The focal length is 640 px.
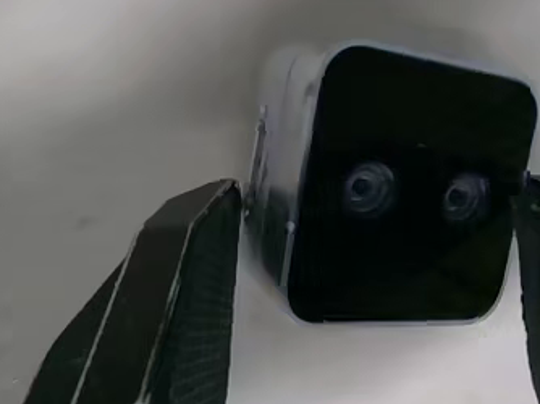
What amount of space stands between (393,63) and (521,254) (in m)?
0.04

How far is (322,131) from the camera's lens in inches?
3.54

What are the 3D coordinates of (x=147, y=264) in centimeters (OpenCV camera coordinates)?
(-1.3, 0.7, 7.3)

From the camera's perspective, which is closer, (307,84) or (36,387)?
(36,387)

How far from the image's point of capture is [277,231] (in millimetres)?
95

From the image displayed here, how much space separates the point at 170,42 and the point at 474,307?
64 mm

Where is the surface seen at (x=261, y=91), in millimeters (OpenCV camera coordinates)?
(-1, -18, 103)

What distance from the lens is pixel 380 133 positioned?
0.09m

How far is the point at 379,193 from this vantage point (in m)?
0.09

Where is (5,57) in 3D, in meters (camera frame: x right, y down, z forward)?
(-0.040, -0.022, 0.097)

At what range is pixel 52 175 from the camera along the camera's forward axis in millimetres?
101

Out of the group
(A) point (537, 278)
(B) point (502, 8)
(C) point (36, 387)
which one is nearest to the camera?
(C) point (36, 387)

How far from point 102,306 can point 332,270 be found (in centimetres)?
3.6

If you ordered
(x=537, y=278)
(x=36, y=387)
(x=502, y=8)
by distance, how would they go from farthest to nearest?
(x=502, y=8), (x=537, y=278), (x=36, y=387)

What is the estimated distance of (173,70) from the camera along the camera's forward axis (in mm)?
101

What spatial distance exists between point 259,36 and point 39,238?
4.7 cm

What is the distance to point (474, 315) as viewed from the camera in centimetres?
10.2

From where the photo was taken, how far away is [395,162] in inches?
3.67

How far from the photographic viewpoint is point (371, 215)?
3.69 inches

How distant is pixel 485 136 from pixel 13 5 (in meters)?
0.07

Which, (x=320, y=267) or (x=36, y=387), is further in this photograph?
(x=320, y=267)
